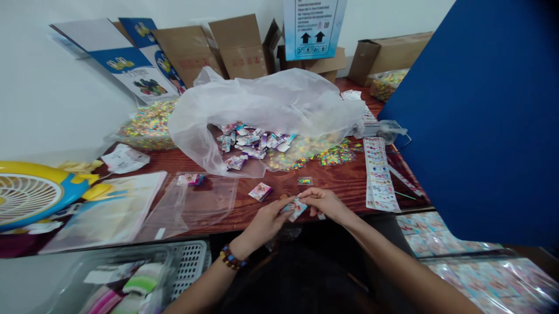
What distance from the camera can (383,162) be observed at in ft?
1.531

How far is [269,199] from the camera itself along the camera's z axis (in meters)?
0.420

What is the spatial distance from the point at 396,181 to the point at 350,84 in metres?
0.990

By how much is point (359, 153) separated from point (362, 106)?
24.0cm

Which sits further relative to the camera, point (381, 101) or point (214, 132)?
point (381, 101)

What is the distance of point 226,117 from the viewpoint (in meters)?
0.464

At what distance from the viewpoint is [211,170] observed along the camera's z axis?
44.3cm

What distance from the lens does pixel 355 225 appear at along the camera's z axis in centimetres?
26.2

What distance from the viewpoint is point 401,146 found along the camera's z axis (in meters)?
0.483

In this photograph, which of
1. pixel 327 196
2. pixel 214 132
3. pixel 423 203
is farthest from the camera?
pixel 214 132

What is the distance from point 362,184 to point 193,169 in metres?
0.607

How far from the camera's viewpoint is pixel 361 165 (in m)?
0.479

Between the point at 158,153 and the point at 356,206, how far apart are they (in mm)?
815

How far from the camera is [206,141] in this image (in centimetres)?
37.8

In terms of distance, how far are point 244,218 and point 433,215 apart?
553 mm

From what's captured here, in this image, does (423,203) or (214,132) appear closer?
(423,203)

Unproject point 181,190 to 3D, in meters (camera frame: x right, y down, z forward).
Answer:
(-0.286, 0.128, 0.387)

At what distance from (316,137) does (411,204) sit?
37.2cm

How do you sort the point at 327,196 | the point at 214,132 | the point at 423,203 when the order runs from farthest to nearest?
the point at 214,132 → the point at 423,203 → the point at 327,196

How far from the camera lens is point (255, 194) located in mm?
398

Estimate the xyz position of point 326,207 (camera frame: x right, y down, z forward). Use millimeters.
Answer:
(94, 146, 292)

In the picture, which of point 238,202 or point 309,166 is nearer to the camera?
point 238,202

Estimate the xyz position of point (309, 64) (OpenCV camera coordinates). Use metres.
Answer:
(0.135, -0.615, 0.697)
